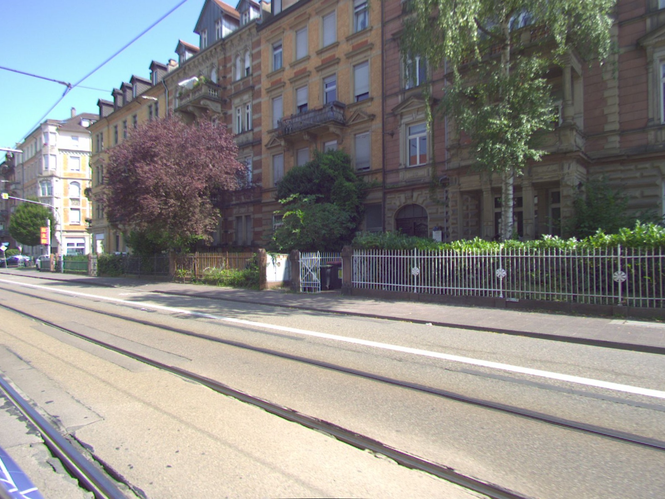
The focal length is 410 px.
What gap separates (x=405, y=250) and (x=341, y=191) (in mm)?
7858

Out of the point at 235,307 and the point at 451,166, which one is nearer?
the point at 235,307

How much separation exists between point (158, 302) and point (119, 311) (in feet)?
6.77

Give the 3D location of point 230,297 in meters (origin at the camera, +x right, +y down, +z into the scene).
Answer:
(-3.35, 1.54, 13.59)

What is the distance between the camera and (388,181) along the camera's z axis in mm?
19831

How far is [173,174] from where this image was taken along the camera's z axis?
20.6 m

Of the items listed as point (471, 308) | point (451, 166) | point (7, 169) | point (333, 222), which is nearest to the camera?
point (471, 308)

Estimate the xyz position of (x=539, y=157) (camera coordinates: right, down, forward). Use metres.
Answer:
(5.93, -2.57, 12.01)

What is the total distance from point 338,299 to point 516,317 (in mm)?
5160

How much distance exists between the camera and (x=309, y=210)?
1836cm

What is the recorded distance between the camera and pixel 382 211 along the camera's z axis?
20447 mm

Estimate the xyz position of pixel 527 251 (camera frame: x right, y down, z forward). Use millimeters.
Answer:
(4911, 45, 10577)

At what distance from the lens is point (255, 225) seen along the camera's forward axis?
26.7 meters

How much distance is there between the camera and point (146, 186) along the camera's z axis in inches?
827

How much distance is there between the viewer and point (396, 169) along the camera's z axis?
19.5 m

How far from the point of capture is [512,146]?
10992 mm

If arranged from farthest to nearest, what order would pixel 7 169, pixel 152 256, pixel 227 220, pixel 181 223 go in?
1. pixel 7 169
2. pixel 227 220
3. pixel 152 256
4. pixel 181 223

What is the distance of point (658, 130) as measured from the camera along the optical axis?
43.1 ft

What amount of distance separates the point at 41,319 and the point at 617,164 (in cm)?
1684

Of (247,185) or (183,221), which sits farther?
(247,185)

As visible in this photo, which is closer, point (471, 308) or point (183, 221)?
point (471, 308)

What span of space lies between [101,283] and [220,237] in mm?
8920

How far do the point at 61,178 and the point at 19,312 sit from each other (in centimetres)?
6021
